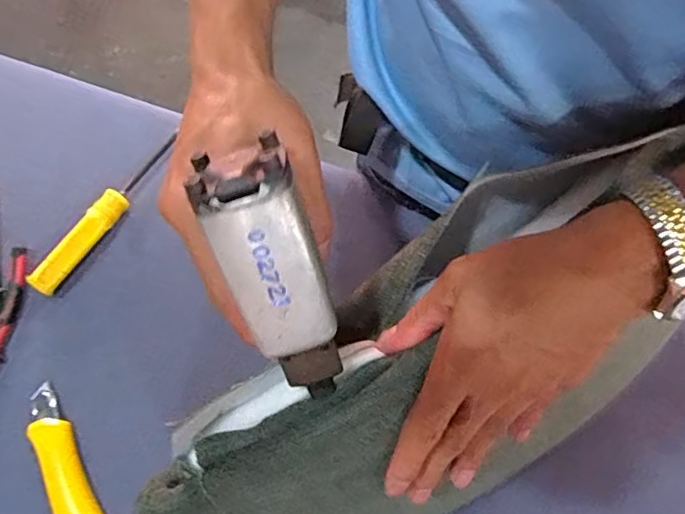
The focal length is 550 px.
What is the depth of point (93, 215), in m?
0.51
